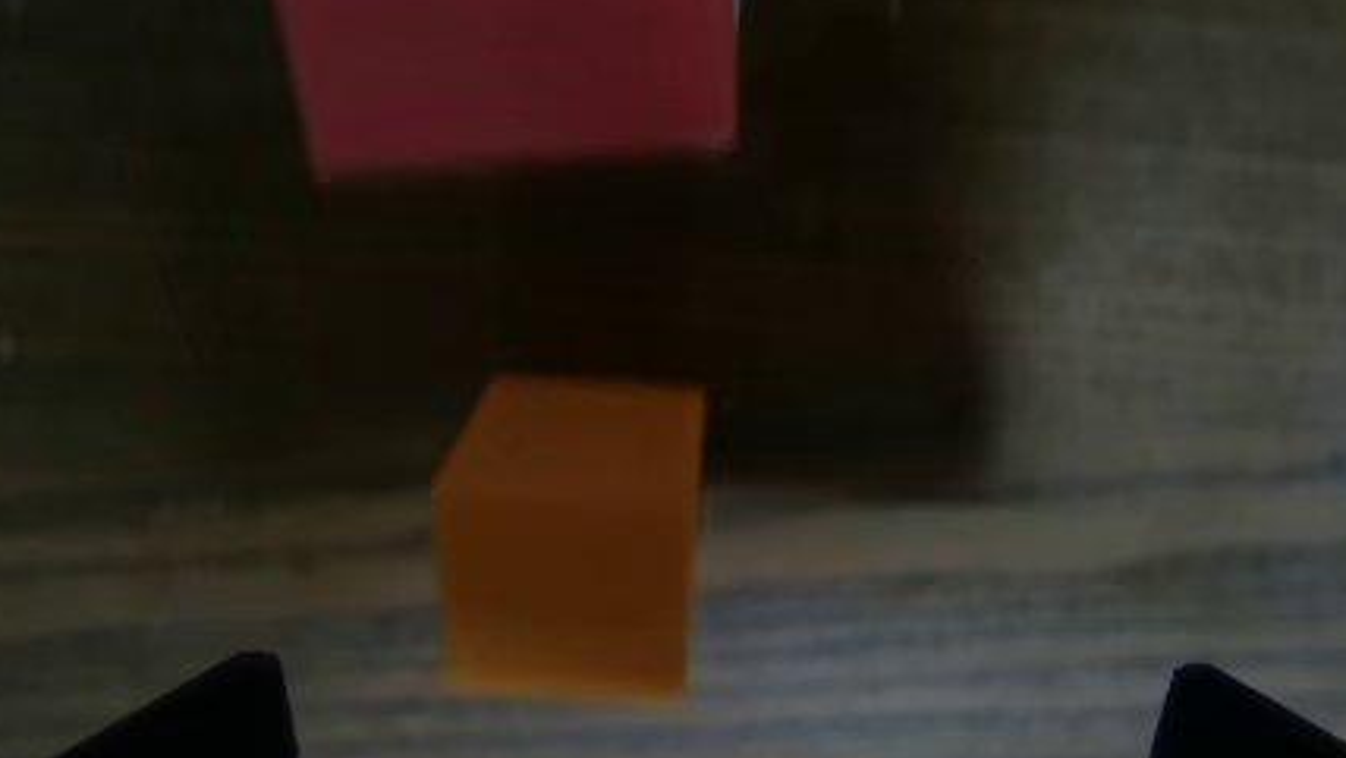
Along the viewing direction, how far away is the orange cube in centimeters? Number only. 10
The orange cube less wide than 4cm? Yep.
